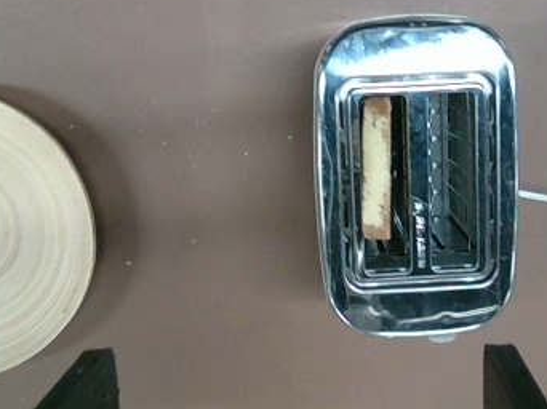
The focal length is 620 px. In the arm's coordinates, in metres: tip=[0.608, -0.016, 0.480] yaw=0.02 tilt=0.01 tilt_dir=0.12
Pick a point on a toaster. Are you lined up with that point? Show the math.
Toaster: at (415, 176)
Spot straight below the gripper: (320, 163)
Offset right in the image ≈ 0.072 m
Offset up in the image ≈ -0.011 m
Image right, in the arm's axes = (cos(yaw), sin(yaw)) = (cos(0.02), sin(0.02)) = (1.000, 0.020)
Image up, in the arm's axes = (-sin(yaw), cos(yaw)) = (-0.020, 1.000)
Move = offset right · image right + offset up · image up = 0.072 · (1.000, 0.020) + (-0.011) · (-0.020, 1.000) = (0.072, -0.010) m
Target = tip + move = (0.608, -0.016) + (0.072, -0.010) = (0.680, -0.026) m
Distance to move = √(0.072² + (-0.010)²) = 0.073 m
Lined up (within 0.02 m)? 0.073 ≥ 0.02, so no
